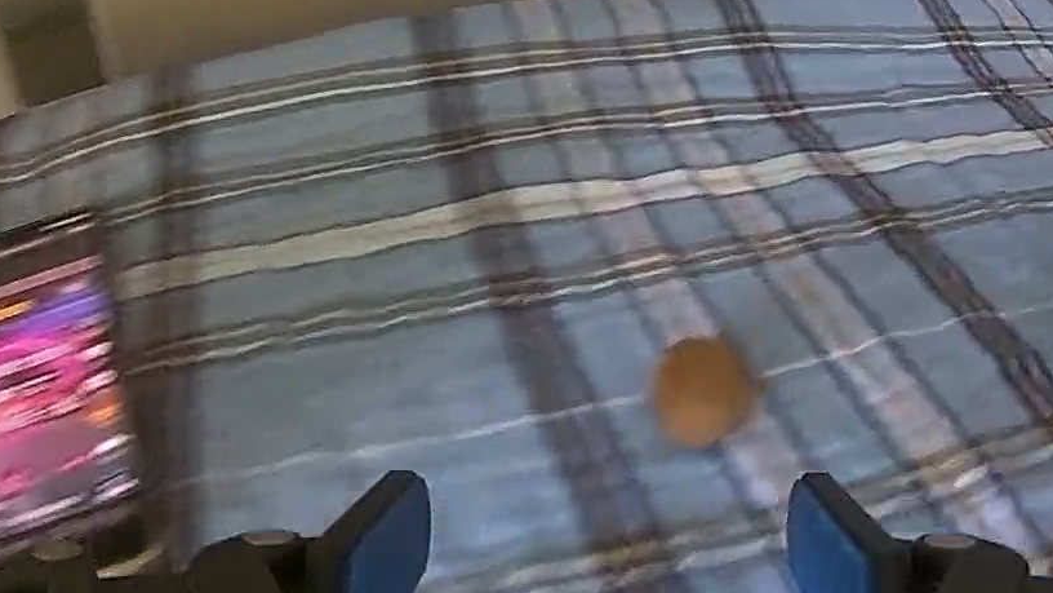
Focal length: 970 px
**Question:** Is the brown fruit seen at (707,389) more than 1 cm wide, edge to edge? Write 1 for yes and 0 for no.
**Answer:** 1

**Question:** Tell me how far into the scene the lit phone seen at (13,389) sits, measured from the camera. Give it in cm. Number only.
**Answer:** 23.3

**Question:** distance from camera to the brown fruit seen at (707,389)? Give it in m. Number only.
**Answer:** 0.231

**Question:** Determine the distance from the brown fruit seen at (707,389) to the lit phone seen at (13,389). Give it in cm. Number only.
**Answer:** 19.1

